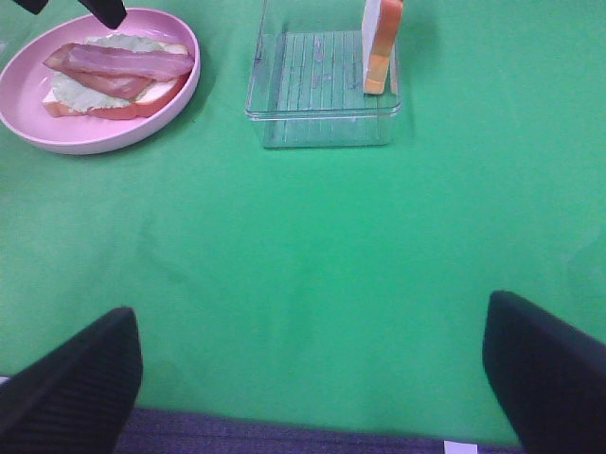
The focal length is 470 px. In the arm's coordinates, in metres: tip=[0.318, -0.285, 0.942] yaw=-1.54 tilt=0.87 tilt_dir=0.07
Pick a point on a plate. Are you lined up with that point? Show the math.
Plate: at (85, 134)
Going straight down, the gripper lands at: (310, 416)
Error right in the picture: about -0.212 m
Error up in the picture: about 0.255 m
Picture right, in the arm's axes = (cos(yaw), sin(yaw)) = (cos(-1.54), sin(-1.54)) = (0.031, -1.000)
Picture up, in the arm's axes = (-sin(yaw), cos(yaw)) = (1.000, 0.031)
Move = error right * picture right + error up * picture up = -0.212 * (0.031, -1.000) + 0.255 * (1.000, 0.031) = (0.248, 0.220) m
Target = tip + move = (0.318, -0.285) + (0.248, 0.220) = (0.566, -0.065) m
Distance to move = sqrt(0.248^2 + 0.220^2) = 0.332 m
Lined up (within 0.02 m)? 0.332 >= 0.02, so no
